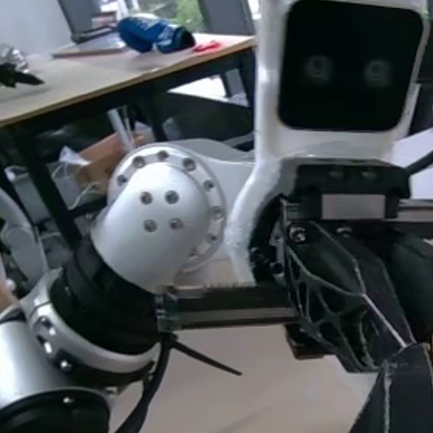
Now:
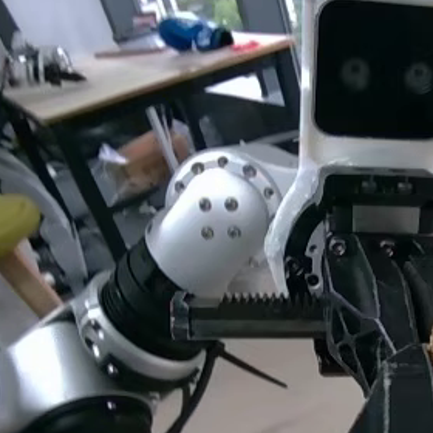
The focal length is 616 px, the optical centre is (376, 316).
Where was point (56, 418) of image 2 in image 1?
[12, 415]
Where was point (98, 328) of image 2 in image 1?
[49, 325]
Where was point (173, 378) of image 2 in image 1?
[128, 371]
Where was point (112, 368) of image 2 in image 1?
[65, 364]
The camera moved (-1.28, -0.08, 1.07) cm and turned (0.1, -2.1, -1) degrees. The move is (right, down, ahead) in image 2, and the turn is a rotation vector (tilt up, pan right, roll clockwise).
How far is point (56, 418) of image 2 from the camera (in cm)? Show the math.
Match in image 1: (12, 415)
Lens distortion: small
Without the rotation = (12, 415) rotated by (-0.1, 2.1, 1) degrees = (40, 408)
Disparity in x = 40 − 56 = -16 px
Pixels from centre = 40 − 376 = -336 px
Depth = (focal length × move right − pixels from centre × move ahead) ÷ disparity = (616 × (-1.28) − (-336) × 1.07) ÷ (-16) = (-788.48 − (-359.52)) ÷ (-16) = -428.96 ÷ (-16) = 26.8 cm
